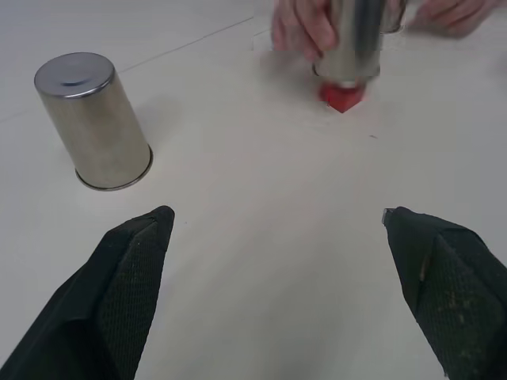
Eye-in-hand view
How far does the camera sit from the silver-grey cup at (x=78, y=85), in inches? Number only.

7.5

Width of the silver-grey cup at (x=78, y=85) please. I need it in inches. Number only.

2.0

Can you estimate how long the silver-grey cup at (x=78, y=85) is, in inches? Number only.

3.9

